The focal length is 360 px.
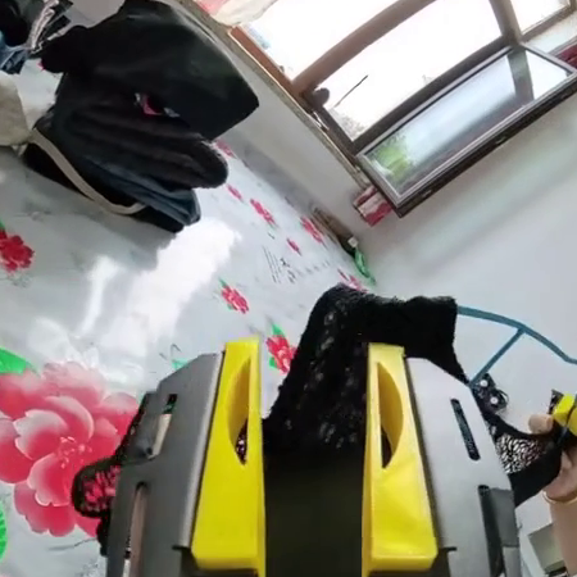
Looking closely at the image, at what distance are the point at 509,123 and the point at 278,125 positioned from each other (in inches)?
49.26

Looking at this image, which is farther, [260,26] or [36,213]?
[260,26]

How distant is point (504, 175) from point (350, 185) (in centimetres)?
94.3

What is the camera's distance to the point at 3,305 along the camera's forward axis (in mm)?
341

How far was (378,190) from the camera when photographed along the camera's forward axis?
2065 mm

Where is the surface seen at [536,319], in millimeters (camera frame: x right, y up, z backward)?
(1212, -119, -1504)

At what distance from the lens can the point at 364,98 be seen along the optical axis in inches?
82.23

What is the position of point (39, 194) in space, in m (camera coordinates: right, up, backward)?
(-0.398, 0.161, -0.501)

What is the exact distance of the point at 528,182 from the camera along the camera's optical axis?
1.783m

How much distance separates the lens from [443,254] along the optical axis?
1.977 meters

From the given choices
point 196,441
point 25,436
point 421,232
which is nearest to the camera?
point 196,441

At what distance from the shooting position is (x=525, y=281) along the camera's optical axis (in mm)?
1615

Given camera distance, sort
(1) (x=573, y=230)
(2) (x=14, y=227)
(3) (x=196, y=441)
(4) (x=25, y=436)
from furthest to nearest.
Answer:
(1) (x=573, y=230)
(2) (x=14, y=227)
(4) (x=25, y=436)
(3) (x=196, y=441)

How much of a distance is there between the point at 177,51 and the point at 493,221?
1.885 meters

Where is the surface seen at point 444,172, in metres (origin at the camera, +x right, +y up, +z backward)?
(0.832, 0.658, -1.828)

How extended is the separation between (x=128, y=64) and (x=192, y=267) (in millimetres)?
394

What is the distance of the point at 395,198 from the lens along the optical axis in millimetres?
1915

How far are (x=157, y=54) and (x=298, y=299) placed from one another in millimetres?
735

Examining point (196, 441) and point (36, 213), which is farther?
point (36, 213)

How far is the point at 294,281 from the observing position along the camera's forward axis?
45.06 inches

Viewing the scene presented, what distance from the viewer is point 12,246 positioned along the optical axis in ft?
1.314

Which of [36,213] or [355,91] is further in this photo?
[355,91]

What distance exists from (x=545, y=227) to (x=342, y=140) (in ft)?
4.282
